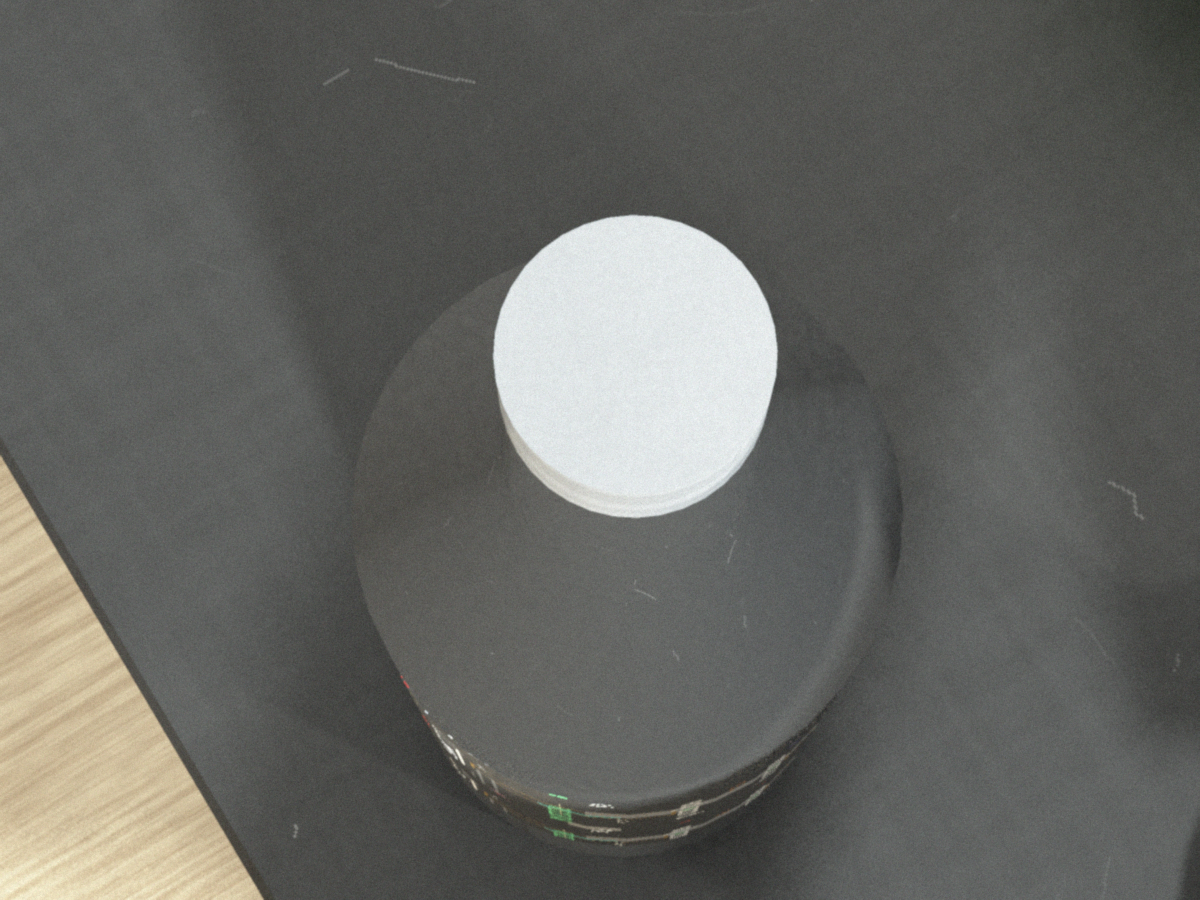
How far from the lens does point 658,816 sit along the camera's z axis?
54.8 cm

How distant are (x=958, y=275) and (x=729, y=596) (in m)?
0.249

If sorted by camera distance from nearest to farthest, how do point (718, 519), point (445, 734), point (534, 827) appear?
point (718, 519)
point (445, 734)
point (534, 827)

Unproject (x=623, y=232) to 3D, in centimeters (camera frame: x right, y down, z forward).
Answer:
(0.2, -2.3, 37.6)

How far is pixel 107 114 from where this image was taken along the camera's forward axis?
68.8cm

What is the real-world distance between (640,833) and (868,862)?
8.8 cm

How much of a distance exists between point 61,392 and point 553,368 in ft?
1.053

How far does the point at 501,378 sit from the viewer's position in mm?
374

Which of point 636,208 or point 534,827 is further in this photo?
point 636,208

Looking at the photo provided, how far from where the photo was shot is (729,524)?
42.8 cm

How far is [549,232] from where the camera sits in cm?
68.5

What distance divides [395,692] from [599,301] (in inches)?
11.96

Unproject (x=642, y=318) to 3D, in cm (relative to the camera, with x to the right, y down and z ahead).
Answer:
(0.4, -1.4, 37.5)

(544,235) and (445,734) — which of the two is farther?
(544,235)

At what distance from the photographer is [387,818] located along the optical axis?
0.666 metres

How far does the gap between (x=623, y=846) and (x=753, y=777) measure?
100 millimetres

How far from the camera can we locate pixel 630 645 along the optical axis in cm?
44.8

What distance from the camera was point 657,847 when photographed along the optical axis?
643mm

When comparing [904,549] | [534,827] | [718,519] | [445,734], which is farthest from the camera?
[904,549]

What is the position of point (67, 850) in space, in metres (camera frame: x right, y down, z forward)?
(-0.191, 0.144, 1.273)

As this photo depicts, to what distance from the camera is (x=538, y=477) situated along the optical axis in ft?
1.275

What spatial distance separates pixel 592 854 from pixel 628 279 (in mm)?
303
